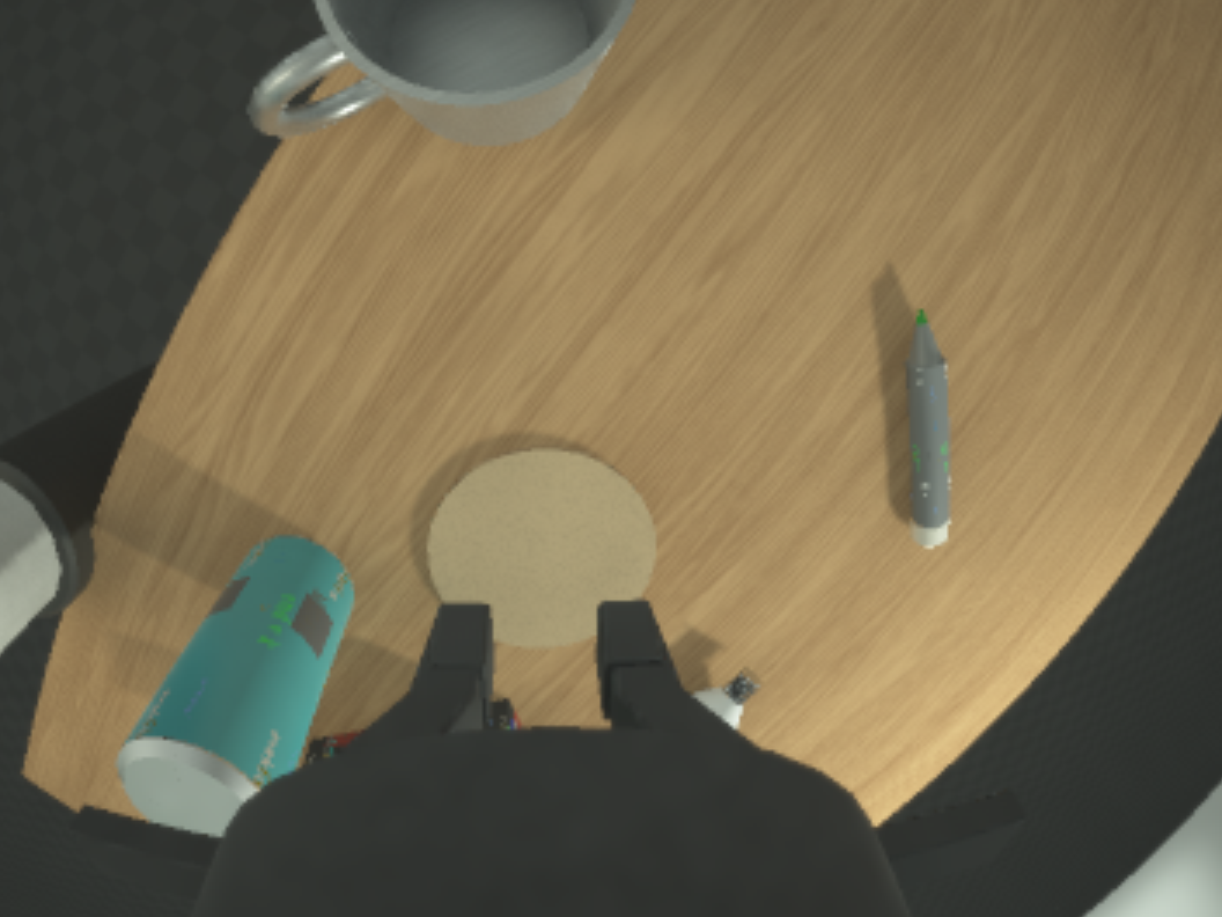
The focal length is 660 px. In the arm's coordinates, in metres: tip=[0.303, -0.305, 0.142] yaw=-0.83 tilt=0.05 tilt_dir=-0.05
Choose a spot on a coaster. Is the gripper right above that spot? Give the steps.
Coaster: pixel (543, 543)
Where the gripper would land: (528, 407)
Error right in the image ~ 0.005 m
Error up in the image ~ -0.059 m
Image right, in the arm's axes = (cos(yaw), sin(yaw)) = (cos(-0.83), sin(-0.83)) = (0.675, -0.738)
Image up, in the arm's axes = (-sin(yaw), cos(yaw)) = (0.738, 0.675)
Move = error right * image right + error up * image up = 0.005 * (0.675, -0.738) + (-0.059) * (0.738, 0.675) = (-0.040, -0.044) m
Goal = tip + move = (0.303, -0.305) + (-0.040, -0.044) = (0.263, -0.349) m
Length of the move = sqrt((-0.040)**2 + (-0.044)**2) = 0.059 m
Lined up (within 0.02 m)? 0.059 >= 0.02, so no
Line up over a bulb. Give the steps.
Bulb: pixel (730, 696)
Where the gripper would land: (528, 407)
Error right in the image ~ 0.093 m
Error up in the image ~ -0.142 m
Image right, in the arm's axes = (cos(yaw), sin(yaw)) = (cos(-0.83), sin(-0.83)) = (0.675, -0.738)
Image up, in the arm's axes = (-sin(yaw), cos(yaw)) = (0.738, 0.675)
Move = error right * image right + error up * image up = 0.093 * (0.675, -0.738) + (-0.142) * (0.738, 0.675) = (-0.042, -0.164) m
Goal = tip + move = (0.303, -0.305) + (-0.042, -0.164) = (0.261, -0.469) m
Length of the move = sqrt((-0.042)**2 + (-0.164)**2) = 0.169 m
Already lined up (within 0.02 m)? 0.169 >= 0.02, so no
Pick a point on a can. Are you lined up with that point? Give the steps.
Can: pixel (241, 689)
Where the gripper would land: (528, 407)
Error right in the image ~ -0.092 m
Error up in the image ~ -0.056 m
Image right, in the arm's axes = (cos(yaw), sin(yaw)) = (cos(-0.83), sin(-0.83)) = (0.675, -0.738)
Image up, in the arm's axes = (-sin(yaw), cos(yaw)) = (0.738, 0.675)
Move = error right * image right + error up * image up = -0.092 * (0.675, -0.738) + (-0.056) * (0.738, 0.675) = (-0.103, 0.030) m
Goal = tip + move = (0.303, -0.305) + (-0.103, 0.030) = (0.200, -0.275) m
Length of the move = sqrt((-0.103)**2 + 0.030**2) = 0.107 m
Lined up (within 0.02 m)? 0.107 >= 0.02, so no
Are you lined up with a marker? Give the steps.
Marker: pixel (928, 435)
Where the gripper would land: (528, 407)
Error right in the image ~ 0.173 m
Error up in the image ~ -0.013 m
Image right, in the arm's axes = (cos(yaw), sin(yaw)) = (cos(-0.83), sin(-0.83)) = (0.675, -0.738)
Image up, in the arm's axes = (-sin(yaw), cos(yaw)) = (0.738, 0.675)
Move = error right * image right + error up * image up = 0.173 * (0.675, -0.738) + (-0.013) * (0.738, 0.675) = (0.107, -0.136) m
Goal = tip + move = (0.303, -0.305) + (0.107, -0.136) = (0.410, -0.441) m
Length of the move = sqrt(0.107**2 + (-0.136)**2) = 0.173 m
Lined up (within 0.02 m)? 0.173 >= 0.02, so no
